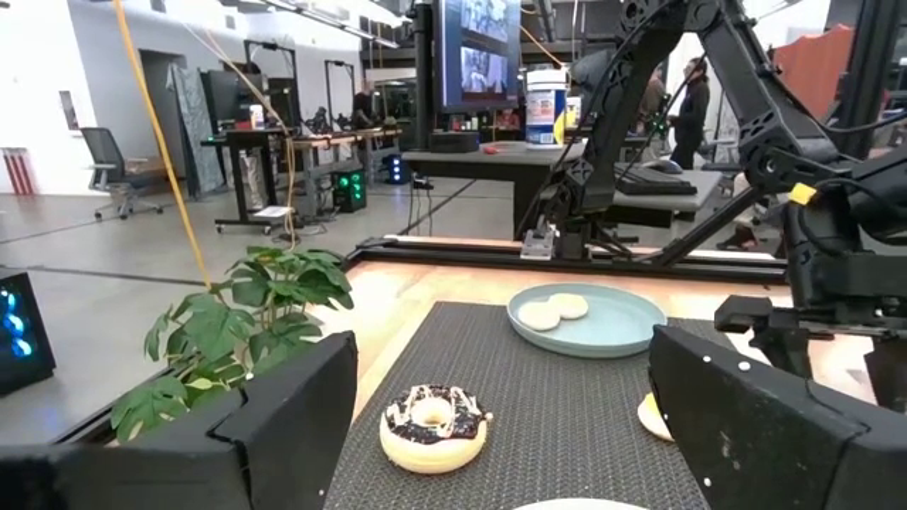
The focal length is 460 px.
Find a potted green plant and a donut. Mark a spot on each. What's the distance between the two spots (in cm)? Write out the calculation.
Potted green plant: at (221, 337), depth ≈ 34.7 cm
Donut: at (435, 418), depth ≈ 35.3 cm
Offset in the image plane ≈ 17.4 cm
Depth offset = 35.3 - 34.7 = 0.6 cm
Straight-line distance = √(offset in the image plane² + depth offset²) = √(17.4² + 0.6²) = 17.4 cm
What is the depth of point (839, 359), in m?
0.48
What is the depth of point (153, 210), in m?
5.15
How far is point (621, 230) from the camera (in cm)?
109.7
